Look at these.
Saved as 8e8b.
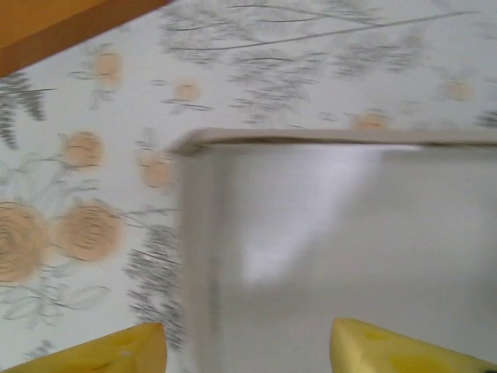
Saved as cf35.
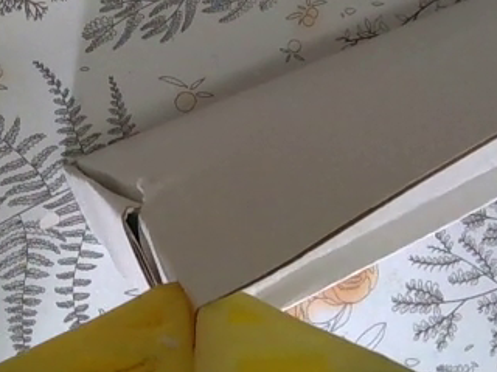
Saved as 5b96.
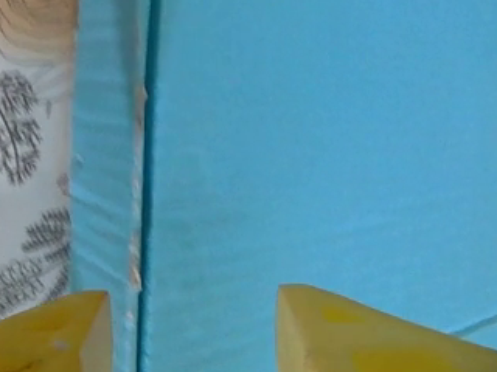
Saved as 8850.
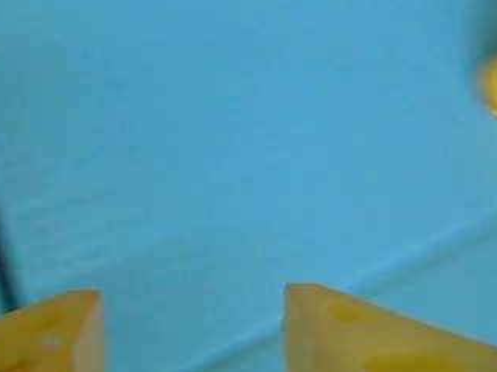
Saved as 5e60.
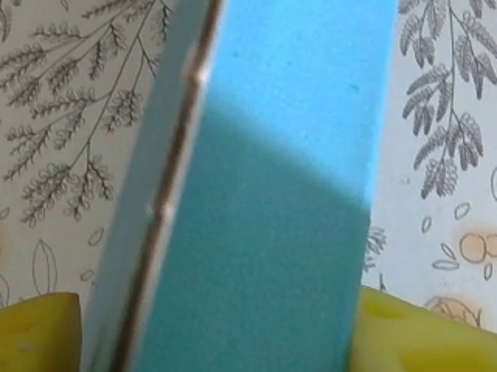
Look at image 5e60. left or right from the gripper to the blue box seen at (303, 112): right
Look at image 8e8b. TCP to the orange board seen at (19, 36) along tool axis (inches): 4
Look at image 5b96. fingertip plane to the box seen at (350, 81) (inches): 2
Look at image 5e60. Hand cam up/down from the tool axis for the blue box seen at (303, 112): up
